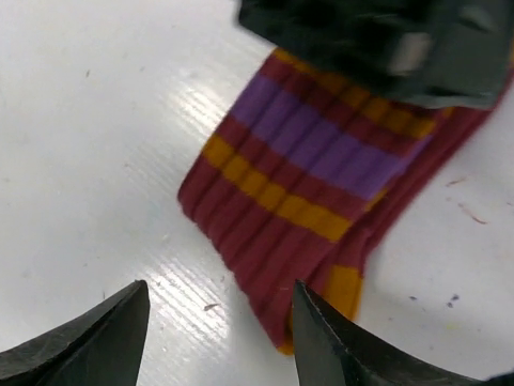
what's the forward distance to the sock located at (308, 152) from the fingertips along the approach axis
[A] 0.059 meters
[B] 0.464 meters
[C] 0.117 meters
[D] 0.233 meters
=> [A]
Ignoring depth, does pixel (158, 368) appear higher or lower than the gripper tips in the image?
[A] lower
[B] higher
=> [A]
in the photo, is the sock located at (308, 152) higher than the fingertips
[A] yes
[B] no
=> [A]
